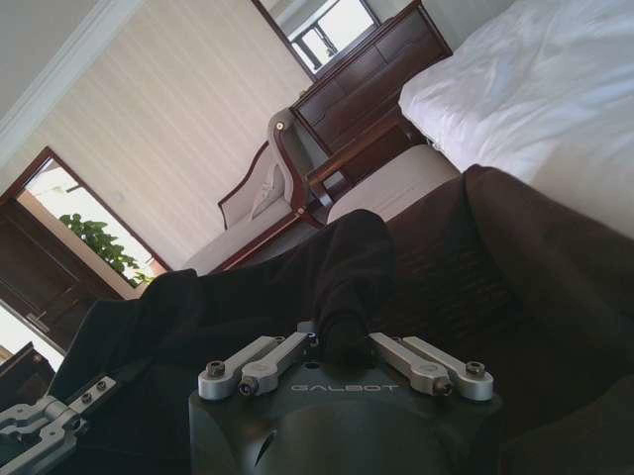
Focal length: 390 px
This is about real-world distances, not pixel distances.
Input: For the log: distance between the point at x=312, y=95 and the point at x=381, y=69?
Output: 0.53 m.
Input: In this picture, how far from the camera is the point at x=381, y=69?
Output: 2.76 m.
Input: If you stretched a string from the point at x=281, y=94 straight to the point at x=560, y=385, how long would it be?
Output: 3.26 m.
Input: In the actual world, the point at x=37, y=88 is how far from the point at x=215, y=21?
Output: 1.67 m.
